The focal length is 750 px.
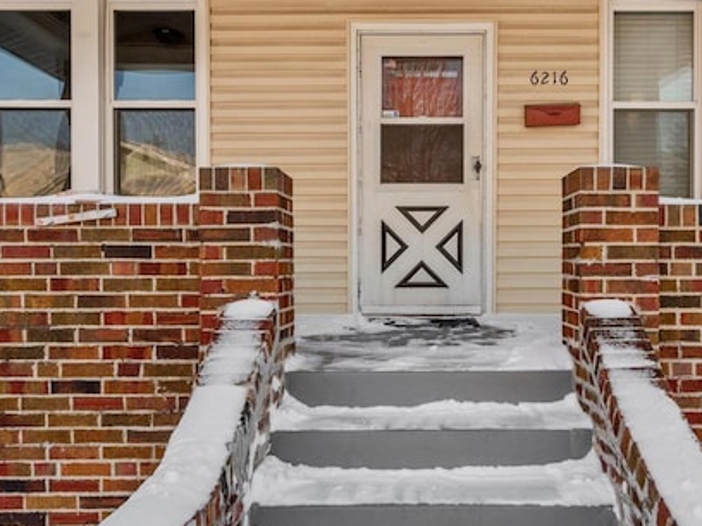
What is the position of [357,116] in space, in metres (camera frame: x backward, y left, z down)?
(-5.42, -0.05, -1.05)

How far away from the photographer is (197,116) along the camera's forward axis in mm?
5520

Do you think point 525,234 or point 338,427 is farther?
point 525,234

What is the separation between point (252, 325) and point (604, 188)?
1.56 meters

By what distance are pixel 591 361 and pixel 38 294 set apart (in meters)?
2.36

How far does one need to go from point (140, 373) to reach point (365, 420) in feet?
3.35

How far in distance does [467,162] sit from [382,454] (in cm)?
291

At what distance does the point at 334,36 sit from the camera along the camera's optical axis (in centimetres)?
542

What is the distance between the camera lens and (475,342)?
155 inches

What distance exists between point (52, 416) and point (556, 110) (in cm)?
374

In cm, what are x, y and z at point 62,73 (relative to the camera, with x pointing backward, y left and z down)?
(-563, 206, -137)

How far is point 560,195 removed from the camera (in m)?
5.23

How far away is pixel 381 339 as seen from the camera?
4172 millimetres

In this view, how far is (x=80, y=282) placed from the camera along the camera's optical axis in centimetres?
337

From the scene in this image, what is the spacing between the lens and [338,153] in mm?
5436

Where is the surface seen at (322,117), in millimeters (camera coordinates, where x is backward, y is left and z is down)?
(-5437, 197, -1041)

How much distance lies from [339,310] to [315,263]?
377 mm

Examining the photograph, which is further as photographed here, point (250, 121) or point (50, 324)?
point (250, 121)

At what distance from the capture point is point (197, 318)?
333 cm

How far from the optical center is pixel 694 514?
82.8 inches

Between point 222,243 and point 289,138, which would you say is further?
point 289,138
